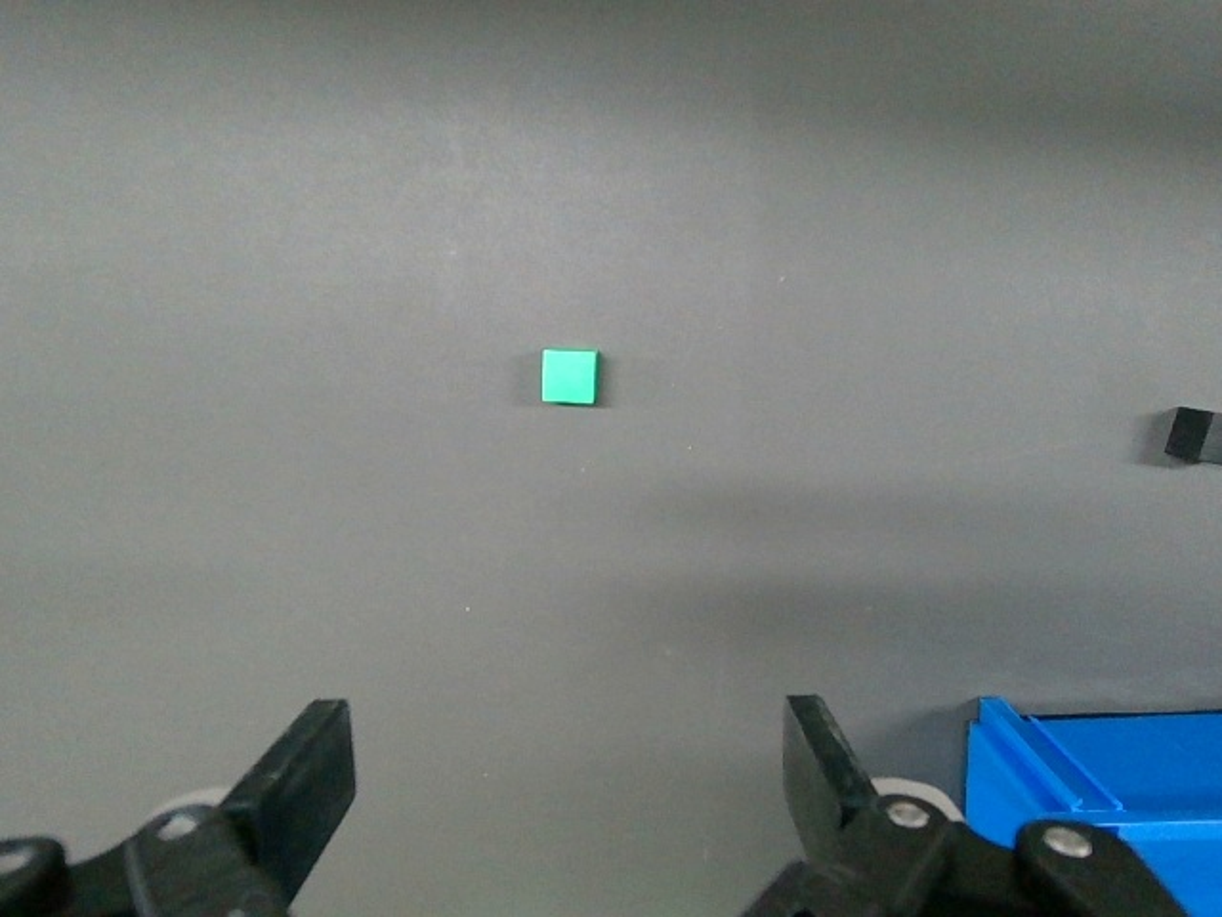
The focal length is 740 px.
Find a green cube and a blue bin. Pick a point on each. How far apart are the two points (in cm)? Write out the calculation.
Green cube: pixel (569, 371), depth ~ 50.6 cm
Blue bin: pixel (1138, 774), depth ~ 49.0 cm
Difference across the image ~ 46.7 cm
Depth difference = 50.6 - 49.0 = 1.6 cm
Total distance = sqrt(difference across the image**2 + depth difference**2) = sqrt(46.7**2 + 1.6**2) = 46.7 cm
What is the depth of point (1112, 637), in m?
0.564
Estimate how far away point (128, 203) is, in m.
0.521
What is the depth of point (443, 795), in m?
0.607
